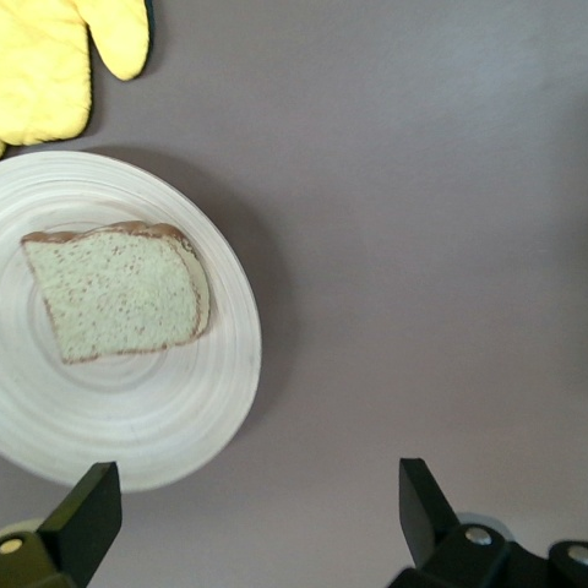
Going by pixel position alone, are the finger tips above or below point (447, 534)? above
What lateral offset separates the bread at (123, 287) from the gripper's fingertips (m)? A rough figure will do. left: 0.12 m
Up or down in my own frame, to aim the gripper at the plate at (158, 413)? down
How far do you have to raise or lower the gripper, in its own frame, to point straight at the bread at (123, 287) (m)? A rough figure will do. up: 0.04 m
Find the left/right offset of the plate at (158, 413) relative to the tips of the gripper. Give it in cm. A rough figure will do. left: 11 cm
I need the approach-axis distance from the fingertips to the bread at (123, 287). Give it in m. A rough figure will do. 0.23 m
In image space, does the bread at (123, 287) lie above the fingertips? yes
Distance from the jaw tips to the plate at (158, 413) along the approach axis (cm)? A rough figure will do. 27 cm
